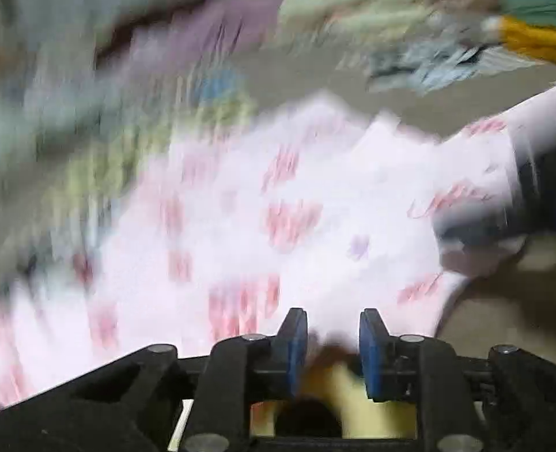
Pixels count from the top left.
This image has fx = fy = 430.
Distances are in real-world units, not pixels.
The point at (467,110) and the point at (315,146) sit about 5.7 inches from each other.
When the point at (315,146) and the point at (258,268) are compared by camera distance, the farther is the point at (315,146).
Of the point at (511,375) and the point at (467,110), the lower depth value goes to the point at (511,375).
The picture puts the point at (338,400) at a depth of 6.3 inches.
